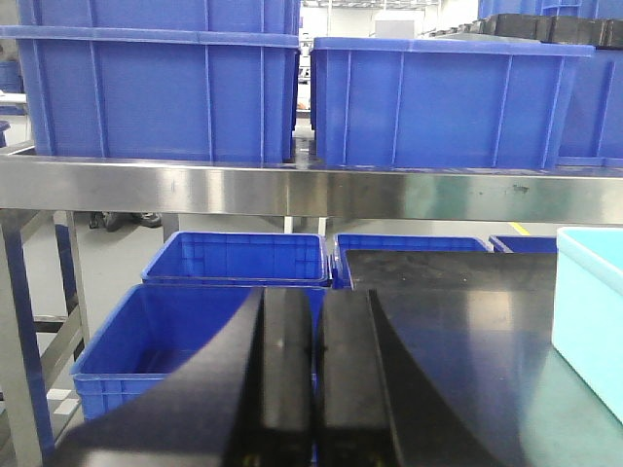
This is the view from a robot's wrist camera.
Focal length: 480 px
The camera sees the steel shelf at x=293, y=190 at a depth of 0.594 m.
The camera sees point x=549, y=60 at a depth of 0.617 m.
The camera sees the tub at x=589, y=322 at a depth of 0.362 m.
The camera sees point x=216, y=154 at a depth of 0.628 m.
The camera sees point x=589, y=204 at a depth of 0.601 m.
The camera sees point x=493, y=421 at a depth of 0.334 m.
